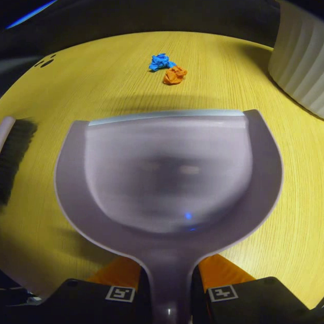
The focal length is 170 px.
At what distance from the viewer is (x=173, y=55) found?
262mm

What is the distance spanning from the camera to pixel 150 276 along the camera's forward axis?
0.084m

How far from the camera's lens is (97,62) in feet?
0.923

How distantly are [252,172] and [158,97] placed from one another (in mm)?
159

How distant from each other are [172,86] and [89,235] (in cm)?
22.8

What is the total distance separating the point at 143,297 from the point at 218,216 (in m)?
0.103

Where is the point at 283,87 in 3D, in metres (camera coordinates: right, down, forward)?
(0.192, -0.143, 0.188)

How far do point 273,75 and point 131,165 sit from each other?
28.3cm

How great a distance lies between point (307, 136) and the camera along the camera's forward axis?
162 mm

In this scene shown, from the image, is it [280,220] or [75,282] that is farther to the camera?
[280,220]

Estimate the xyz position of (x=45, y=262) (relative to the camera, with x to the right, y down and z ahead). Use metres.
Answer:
(-0.147, 0.135, 0.129)

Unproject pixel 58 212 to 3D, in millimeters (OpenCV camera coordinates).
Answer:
(-121, 63, 156)

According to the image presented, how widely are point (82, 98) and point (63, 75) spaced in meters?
0.163

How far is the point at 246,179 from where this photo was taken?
146 millimetres

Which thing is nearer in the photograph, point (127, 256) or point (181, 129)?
point (127, 256)

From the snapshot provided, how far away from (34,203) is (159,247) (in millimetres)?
172

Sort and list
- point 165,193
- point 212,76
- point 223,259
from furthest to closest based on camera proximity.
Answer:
point 212,76 > point 165,193 > point 223,259

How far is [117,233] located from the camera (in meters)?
0.127

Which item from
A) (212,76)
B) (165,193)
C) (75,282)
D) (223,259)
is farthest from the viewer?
(212,76)

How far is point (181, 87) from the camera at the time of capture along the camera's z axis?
216 millimetres

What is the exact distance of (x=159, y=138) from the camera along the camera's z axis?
0.569 feet

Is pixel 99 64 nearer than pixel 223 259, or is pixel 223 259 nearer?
pixel 223 259

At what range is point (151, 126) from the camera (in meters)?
0.177
